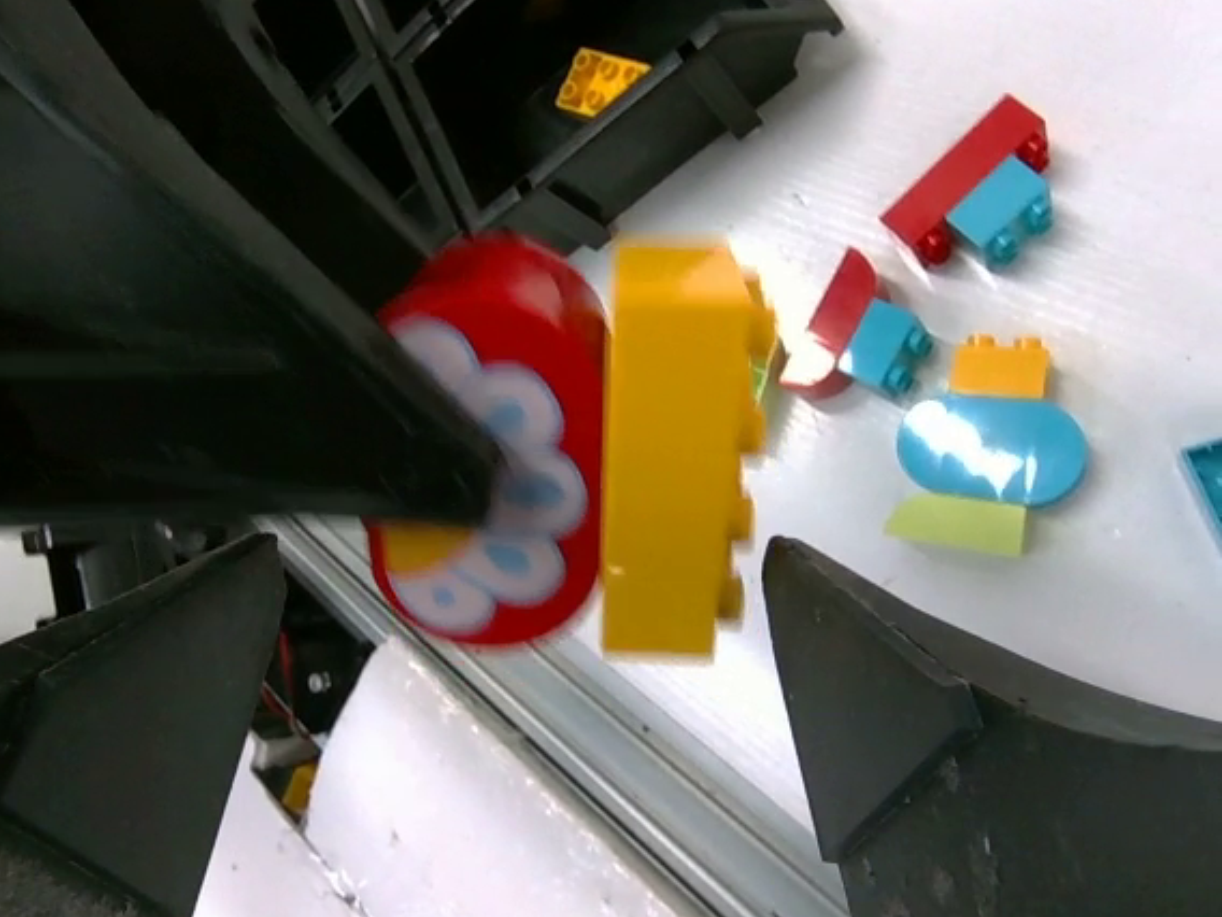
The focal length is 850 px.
Input: How long is the orange-yellow brick at (689, 319) at its longest point?
Output: 0.064 meters
Input: What's the camera's distance to the orange-yellow brick at (689, 319)?
Output: 0.115 meters
Input: narrower than 0.05 meters, the orange-yellow brick at (689, 319)?
Output: yes
